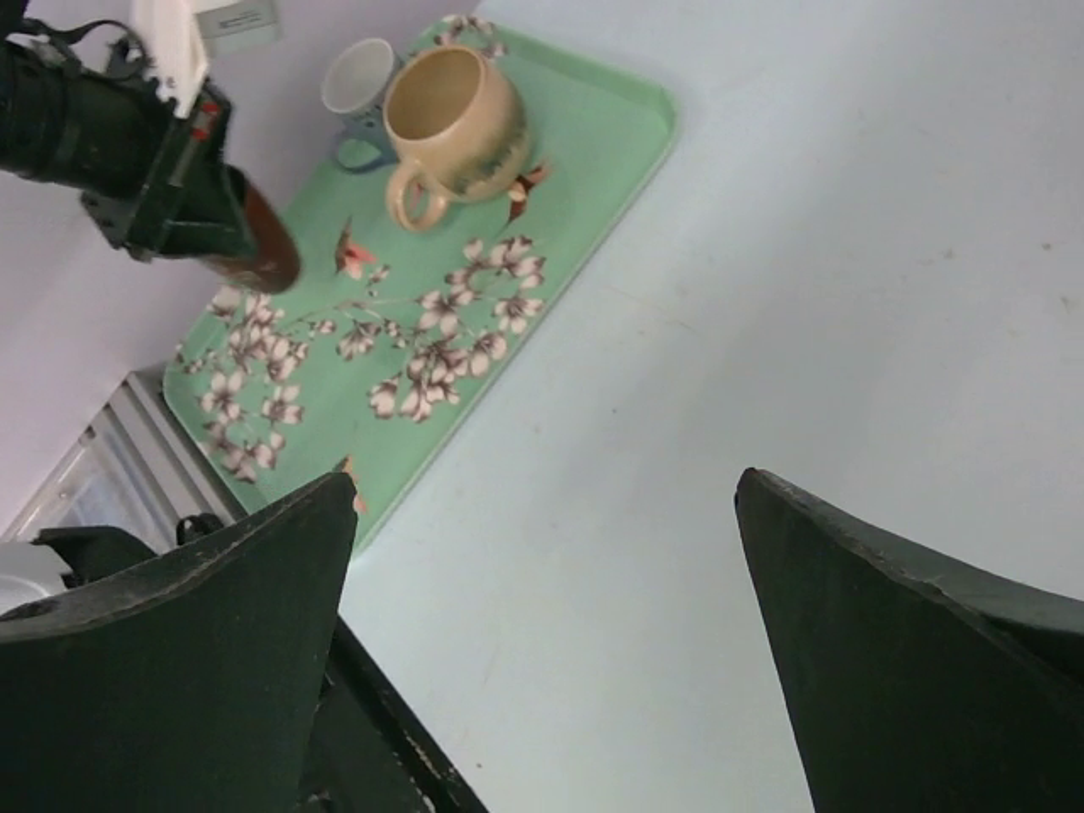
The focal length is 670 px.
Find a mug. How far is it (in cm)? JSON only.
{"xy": [471, 143], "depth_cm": 46.0}
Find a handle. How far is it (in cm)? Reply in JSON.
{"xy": [409, 173], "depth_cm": 47.0}
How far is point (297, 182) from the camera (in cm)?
67.0
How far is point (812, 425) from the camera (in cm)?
38.4
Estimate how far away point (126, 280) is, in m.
0.612
